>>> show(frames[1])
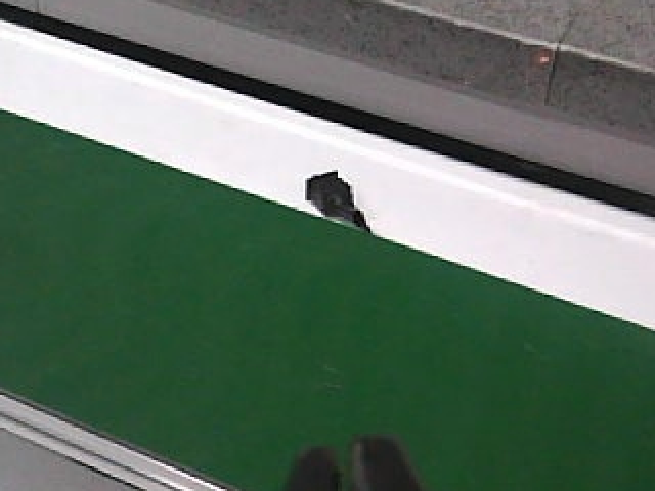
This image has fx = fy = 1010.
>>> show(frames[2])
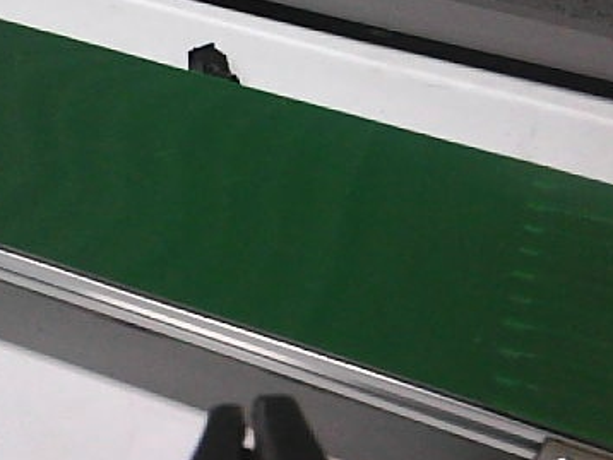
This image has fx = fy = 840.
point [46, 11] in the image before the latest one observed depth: 69.9cm.
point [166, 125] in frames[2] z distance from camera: 41.4cm.
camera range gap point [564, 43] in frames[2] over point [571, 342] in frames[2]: 21.9cm.
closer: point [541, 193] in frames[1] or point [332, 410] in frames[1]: Point [332, 410] in frames[1].
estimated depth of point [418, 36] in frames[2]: 59.3cm.
